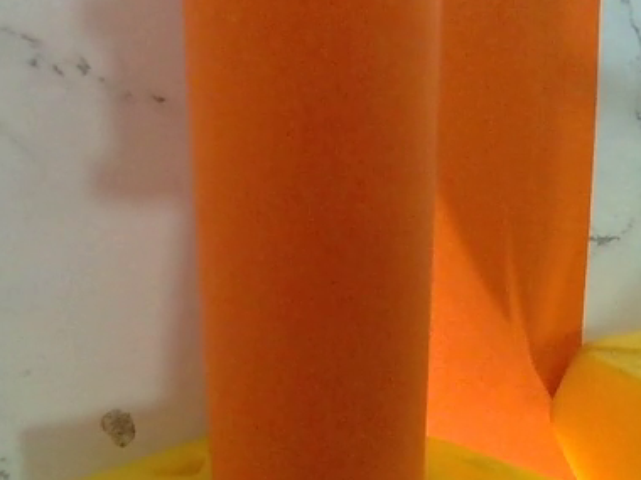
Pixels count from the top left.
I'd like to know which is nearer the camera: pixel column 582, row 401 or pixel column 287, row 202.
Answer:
Pixel column 287, row 202
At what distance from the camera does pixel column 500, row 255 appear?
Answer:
4.2in
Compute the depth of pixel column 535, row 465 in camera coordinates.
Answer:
4.6in
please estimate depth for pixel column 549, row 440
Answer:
4.6in
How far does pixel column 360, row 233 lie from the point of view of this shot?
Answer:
2.2in
